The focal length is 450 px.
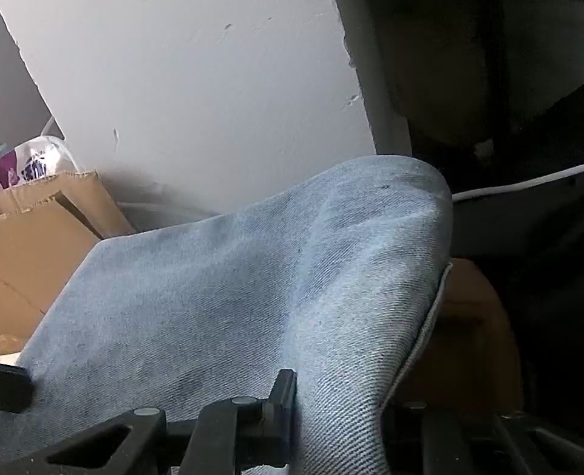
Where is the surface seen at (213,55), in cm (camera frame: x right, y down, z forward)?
(-5.4, -12.2, 28.4)

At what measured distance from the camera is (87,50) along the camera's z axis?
0.958 ft

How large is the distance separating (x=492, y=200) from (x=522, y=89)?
0.168m

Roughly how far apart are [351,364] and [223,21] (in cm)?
24.3

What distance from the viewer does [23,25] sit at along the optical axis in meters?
0.281

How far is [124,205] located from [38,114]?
1.437 feet

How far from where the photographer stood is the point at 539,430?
0.245ft

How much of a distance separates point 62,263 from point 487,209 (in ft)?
1.196

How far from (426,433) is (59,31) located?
1.143 feet

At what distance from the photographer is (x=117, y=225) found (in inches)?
14.22

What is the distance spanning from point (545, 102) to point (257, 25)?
0.303 metres

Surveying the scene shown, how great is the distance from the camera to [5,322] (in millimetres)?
585

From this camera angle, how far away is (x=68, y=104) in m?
0.325

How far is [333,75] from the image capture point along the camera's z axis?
0.281 metres

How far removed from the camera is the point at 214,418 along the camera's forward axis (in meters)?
0.087

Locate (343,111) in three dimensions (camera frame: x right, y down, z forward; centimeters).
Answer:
(3.3, -8.6, 29.7)

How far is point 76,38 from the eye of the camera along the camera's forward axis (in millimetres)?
286

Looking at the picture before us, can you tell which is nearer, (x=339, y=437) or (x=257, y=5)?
(x=339, y=437)

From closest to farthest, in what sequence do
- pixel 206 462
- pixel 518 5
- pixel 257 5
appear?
pixel 206 462
pixel 257 5
pixel 518 5

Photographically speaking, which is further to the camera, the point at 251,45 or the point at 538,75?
the point at 538,75

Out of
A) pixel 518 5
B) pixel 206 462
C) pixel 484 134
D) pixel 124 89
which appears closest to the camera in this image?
pixel 206 462

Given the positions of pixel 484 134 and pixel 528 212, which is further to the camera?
pixel 484 134

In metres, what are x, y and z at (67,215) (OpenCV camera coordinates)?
(-0.180, -0.021, 0.330)
